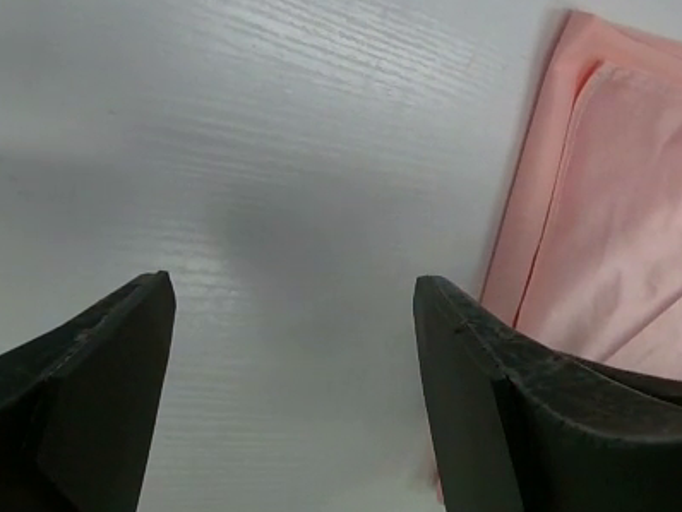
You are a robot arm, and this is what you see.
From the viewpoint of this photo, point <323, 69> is 24.9 cm away.
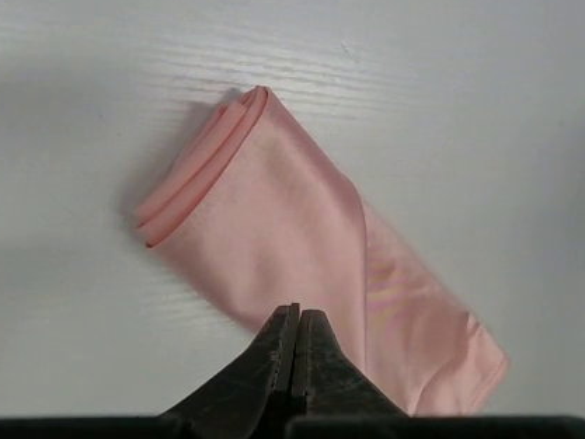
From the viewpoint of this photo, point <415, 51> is 29.4 cm away.
